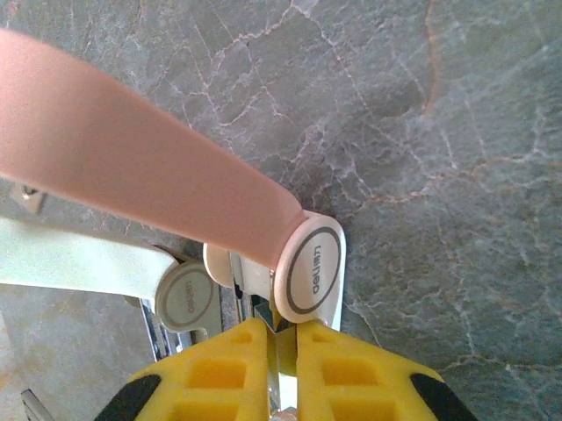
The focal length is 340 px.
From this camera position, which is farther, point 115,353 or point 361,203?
point 115,353

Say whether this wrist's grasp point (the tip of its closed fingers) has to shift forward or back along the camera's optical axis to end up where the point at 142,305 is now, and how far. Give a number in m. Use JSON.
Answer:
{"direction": "forward", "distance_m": 0.036}

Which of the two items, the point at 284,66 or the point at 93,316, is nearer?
the point at 284,66

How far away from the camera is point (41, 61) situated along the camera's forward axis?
0.040m

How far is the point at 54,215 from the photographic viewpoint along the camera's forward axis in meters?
0.242

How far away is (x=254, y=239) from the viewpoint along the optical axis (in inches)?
2.59

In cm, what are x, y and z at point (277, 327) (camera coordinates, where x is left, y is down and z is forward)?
(0.2, 2.9, 8.4)

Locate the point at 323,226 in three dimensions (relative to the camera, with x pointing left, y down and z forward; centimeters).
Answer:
(-0.9, 0.4, 7.8)

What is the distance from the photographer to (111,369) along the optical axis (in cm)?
23.7

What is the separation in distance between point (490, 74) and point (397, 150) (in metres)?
0.022

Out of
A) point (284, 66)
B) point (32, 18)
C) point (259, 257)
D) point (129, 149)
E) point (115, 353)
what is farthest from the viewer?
point (115, 353)

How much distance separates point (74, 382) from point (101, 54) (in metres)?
0.303

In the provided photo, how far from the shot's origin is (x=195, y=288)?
121 millimetres

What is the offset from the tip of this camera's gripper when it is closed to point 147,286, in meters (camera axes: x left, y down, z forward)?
(0.044, -0.010, 0.015)

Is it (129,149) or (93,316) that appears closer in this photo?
(129,149)

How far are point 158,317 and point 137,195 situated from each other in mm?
77

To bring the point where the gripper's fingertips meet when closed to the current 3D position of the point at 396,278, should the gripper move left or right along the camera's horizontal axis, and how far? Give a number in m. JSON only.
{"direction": "right", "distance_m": 0.027}

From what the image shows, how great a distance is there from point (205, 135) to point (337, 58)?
0.055 metres

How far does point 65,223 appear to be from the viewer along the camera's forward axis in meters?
0.231

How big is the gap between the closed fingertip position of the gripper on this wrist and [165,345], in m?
0.062

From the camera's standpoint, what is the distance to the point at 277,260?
0.235ft

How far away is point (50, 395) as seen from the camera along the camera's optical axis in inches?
15.65

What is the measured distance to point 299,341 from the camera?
77 mm

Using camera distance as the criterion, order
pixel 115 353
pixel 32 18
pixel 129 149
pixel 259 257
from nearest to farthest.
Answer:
pixel 129 149 < pixel 259 257 < pixel 32 18 < pixel 115 353

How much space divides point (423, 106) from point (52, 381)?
0.467 m

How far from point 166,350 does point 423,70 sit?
129 millimetres

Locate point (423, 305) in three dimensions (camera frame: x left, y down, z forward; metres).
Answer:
(-0.033, 0.023, 0.080)
